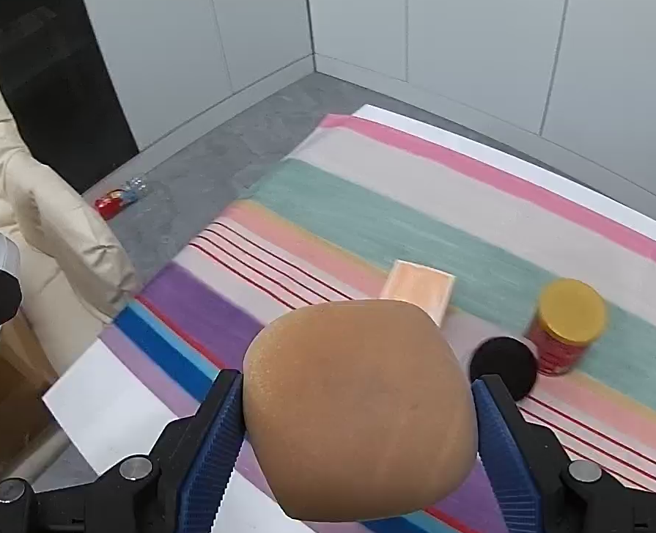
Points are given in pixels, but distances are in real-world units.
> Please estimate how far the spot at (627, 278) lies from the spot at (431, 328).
36.9 centimeters
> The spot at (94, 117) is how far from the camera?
108.3 centimeters
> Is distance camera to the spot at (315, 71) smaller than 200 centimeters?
yes
